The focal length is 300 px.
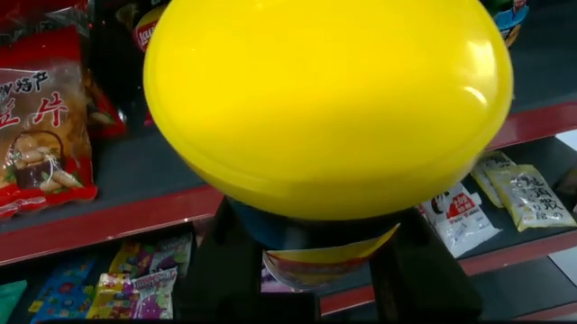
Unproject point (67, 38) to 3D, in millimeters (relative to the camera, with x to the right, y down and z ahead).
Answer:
(-326, -191, 421)

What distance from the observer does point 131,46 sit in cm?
48.2

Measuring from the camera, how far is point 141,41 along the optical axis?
1.410ft

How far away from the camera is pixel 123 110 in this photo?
0.491 metres

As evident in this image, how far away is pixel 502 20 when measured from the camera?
0.450 m

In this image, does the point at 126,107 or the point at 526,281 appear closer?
the point at 126,107

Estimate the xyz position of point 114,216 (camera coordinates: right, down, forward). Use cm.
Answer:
(-21.0, 5.9, 34.5)

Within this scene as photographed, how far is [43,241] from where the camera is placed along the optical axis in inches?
13.75

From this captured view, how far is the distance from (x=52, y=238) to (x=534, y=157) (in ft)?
3.549

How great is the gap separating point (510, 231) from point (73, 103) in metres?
0.907

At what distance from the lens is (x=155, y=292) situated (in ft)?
2.137

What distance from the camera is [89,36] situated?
1.519ft

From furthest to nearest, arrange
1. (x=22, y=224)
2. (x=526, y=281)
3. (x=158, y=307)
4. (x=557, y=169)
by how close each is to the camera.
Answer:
1. (x=526, y=281)
2. (x=557, y=169)
3. (x=158, y=307)
4. (x=22, y=224)

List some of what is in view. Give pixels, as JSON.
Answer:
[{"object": "yellow-lidded can", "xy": [325, 99]}]

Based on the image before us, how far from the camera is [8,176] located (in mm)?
347

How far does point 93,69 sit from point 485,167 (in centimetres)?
92.0

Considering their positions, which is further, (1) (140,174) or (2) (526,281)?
(2) (526,281)

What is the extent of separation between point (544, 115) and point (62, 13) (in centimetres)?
68.3
